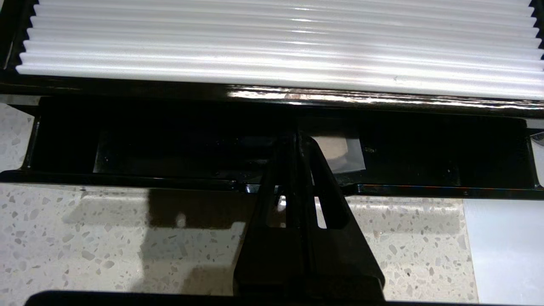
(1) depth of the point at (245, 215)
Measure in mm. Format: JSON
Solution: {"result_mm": 152}
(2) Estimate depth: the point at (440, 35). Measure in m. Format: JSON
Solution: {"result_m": 0.106}
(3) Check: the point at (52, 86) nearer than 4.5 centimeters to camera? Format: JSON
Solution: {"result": false}
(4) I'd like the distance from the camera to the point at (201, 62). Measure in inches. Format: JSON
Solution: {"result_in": 3.8}
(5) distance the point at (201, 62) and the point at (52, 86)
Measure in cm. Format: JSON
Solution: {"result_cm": 5.0}
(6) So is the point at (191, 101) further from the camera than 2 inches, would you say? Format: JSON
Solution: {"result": true}
